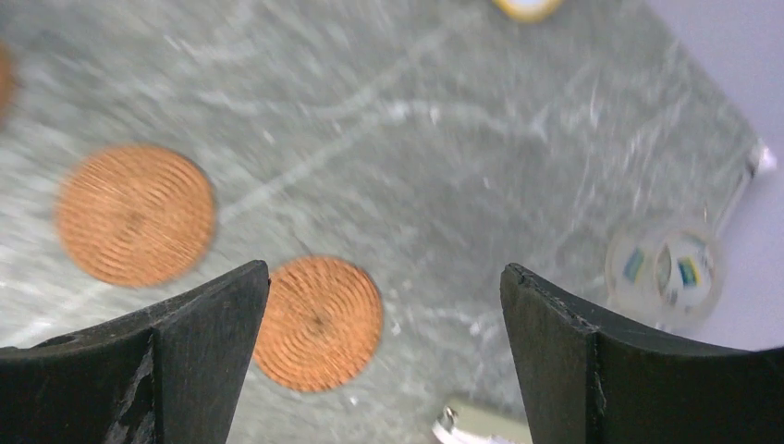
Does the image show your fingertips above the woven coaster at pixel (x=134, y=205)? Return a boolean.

False

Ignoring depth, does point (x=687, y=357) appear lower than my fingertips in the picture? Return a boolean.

True

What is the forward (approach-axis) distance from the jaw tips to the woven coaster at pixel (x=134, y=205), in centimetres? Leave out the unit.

10.4

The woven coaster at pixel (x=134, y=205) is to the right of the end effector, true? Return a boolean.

False

